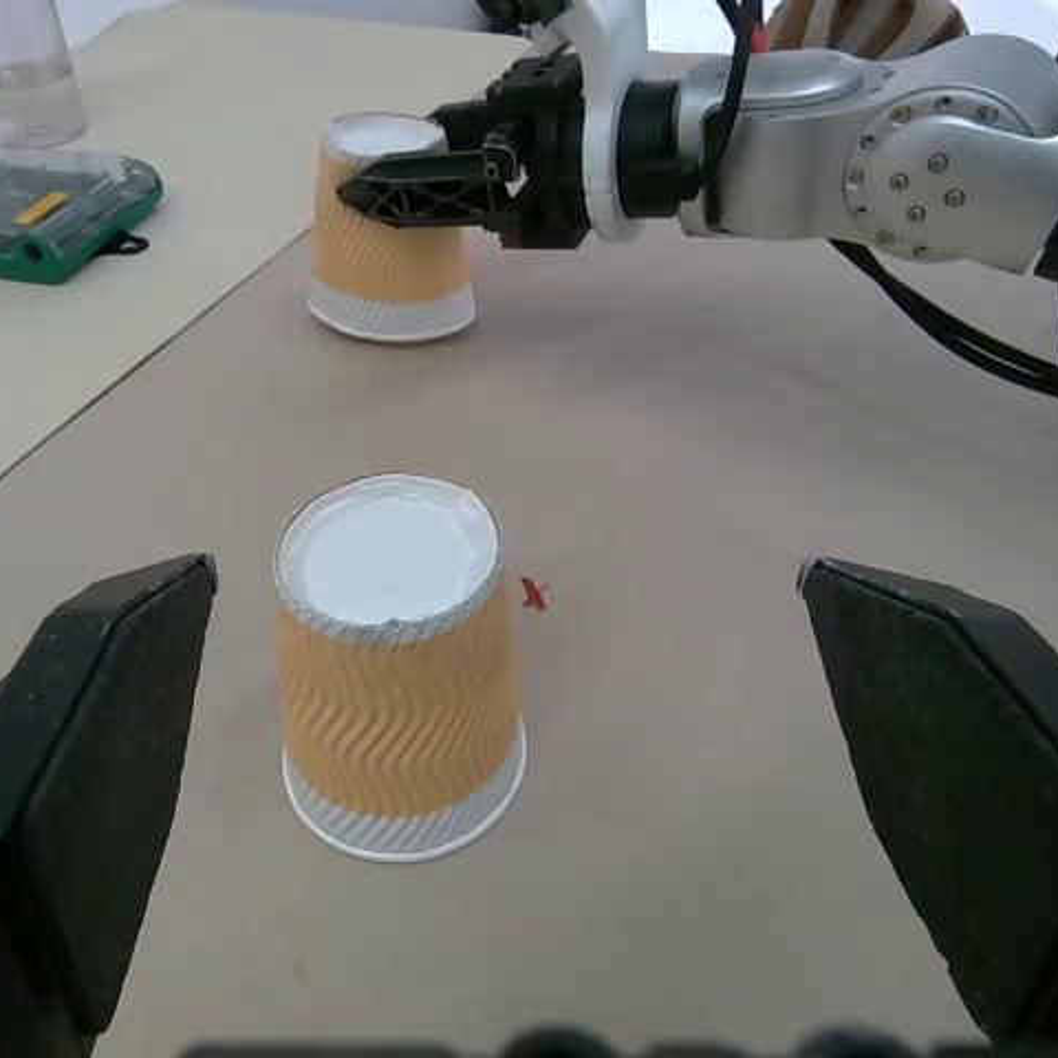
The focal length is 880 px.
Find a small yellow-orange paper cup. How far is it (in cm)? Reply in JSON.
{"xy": [395, 673], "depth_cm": 18.6}
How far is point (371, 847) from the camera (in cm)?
22.3
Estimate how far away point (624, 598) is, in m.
0.285
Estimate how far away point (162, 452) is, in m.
0.349
